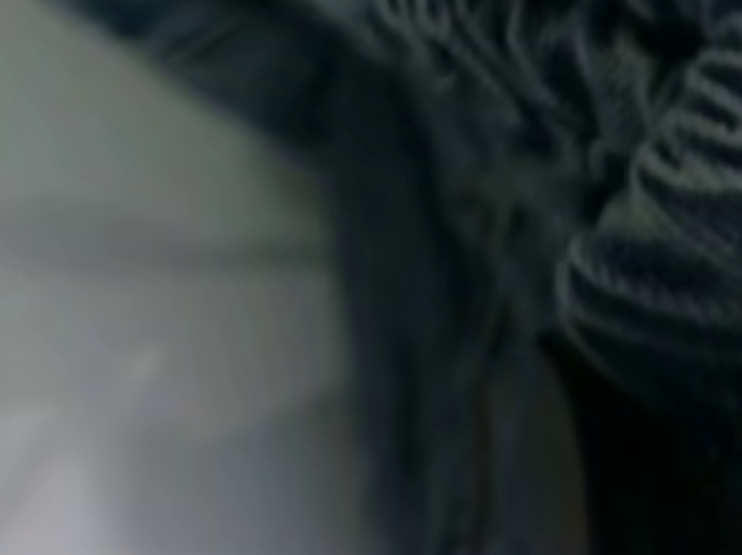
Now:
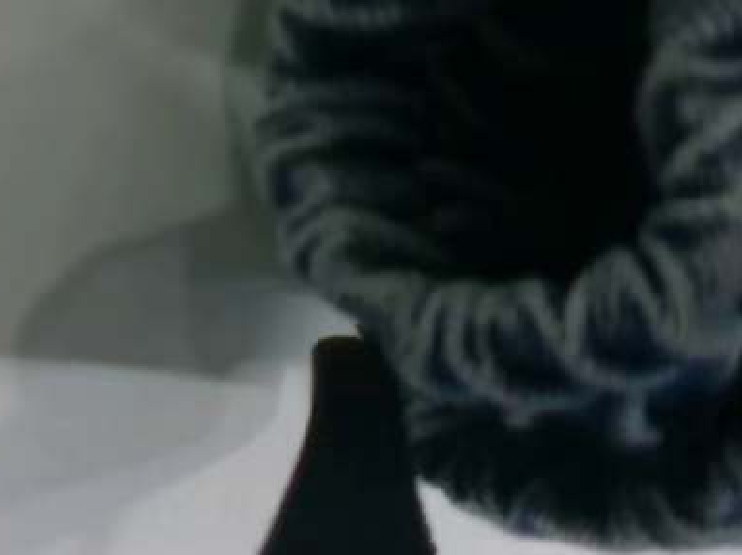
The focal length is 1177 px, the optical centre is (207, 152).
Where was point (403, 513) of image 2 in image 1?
on the gripper
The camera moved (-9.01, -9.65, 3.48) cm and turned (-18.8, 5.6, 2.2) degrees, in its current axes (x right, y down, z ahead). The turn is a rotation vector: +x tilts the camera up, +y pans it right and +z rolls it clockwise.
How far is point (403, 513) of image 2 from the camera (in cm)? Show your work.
Match in image 1: it moves with the camera, so can't triangulate
Depth ~ 9.3 cm
